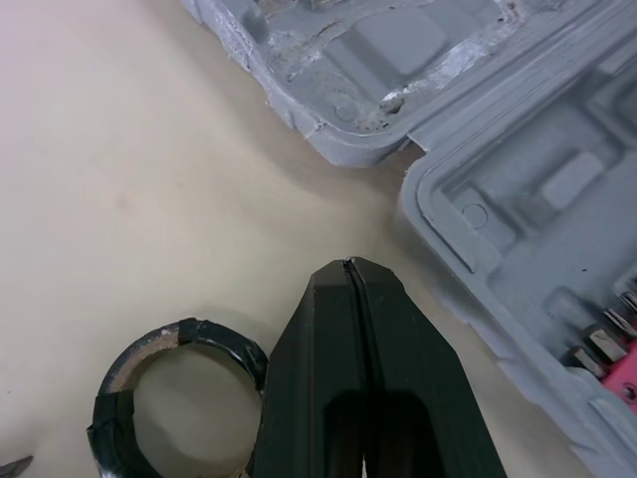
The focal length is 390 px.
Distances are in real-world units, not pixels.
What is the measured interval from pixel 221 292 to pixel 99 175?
57mm

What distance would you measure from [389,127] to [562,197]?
0.205ft

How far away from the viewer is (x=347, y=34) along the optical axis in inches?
5.29

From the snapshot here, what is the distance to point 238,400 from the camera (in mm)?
100

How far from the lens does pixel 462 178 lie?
117 mm

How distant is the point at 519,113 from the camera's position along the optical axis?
0.116 metres

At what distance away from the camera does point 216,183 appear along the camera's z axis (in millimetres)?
127

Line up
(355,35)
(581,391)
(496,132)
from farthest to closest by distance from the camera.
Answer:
(355,35), (496,132), (581,391)

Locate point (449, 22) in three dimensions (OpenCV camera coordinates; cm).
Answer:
(4.8, -8.0, 14.1)

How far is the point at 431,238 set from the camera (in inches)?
3.80

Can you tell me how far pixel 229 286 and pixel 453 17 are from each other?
12.4 cm

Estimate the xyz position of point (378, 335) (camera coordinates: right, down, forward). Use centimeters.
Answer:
(1.0, 1.5, 6.4)

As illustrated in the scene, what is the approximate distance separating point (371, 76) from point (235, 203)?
63 millimetres

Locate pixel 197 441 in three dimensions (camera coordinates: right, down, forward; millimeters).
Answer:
(-30, 50, 97)

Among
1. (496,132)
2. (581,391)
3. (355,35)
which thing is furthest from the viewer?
(355,35)

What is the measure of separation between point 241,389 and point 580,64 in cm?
14.7

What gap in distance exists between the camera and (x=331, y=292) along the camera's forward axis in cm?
7.5

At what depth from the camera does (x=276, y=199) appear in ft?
0.414

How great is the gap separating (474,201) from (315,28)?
7.9cm

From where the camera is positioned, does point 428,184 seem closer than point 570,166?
Yes

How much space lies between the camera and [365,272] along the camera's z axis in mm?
85

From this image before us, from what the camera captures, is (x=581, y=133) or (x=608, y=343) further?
(x=581, y=133)

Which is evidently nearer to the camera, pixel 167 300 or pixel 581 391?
pixel 581 391
